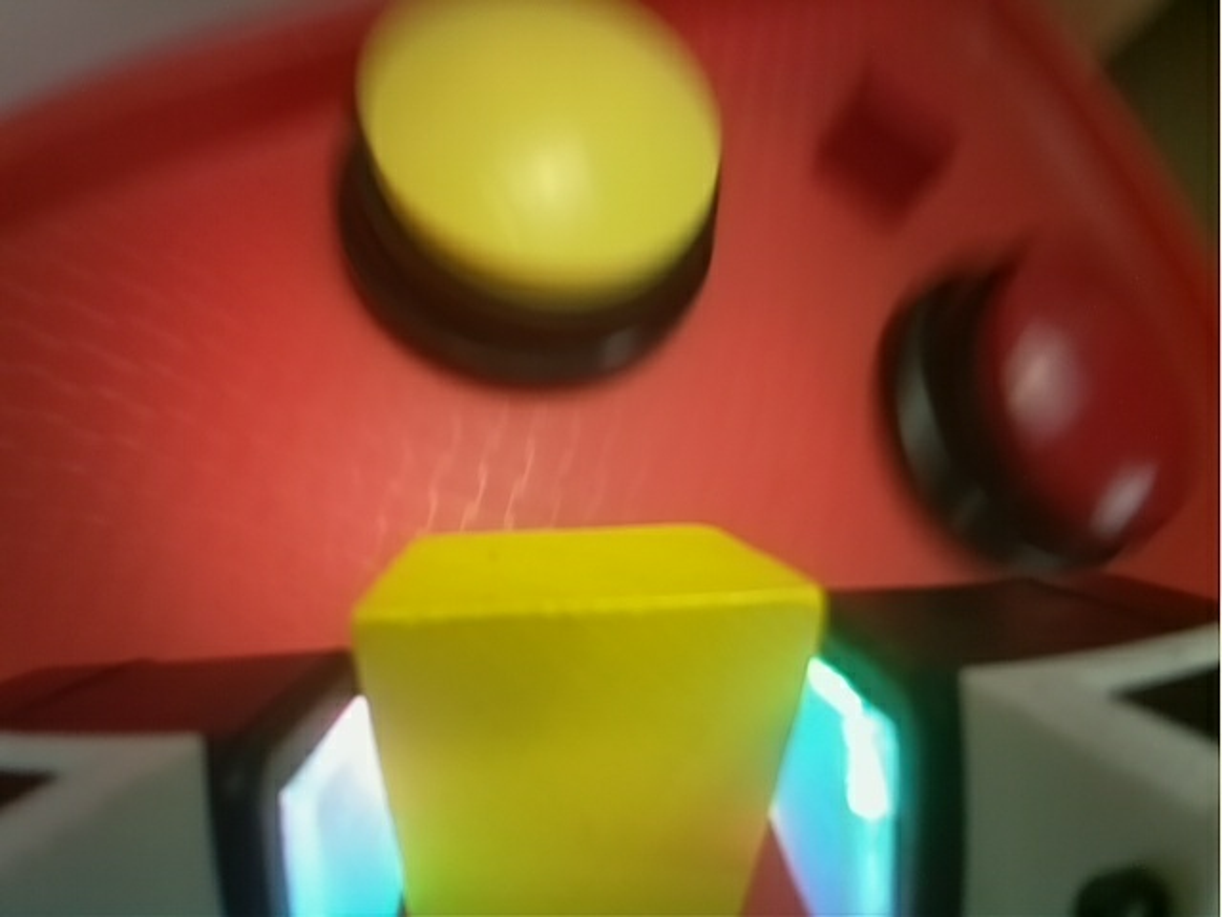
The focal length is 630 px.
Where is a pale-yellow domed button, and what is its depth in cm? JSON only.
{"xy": [541, 134], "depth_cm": 12.1}
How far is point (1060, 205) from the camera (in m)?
0.207
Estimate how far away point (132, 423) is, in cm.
12.5
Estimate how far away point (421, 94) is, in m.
0.119
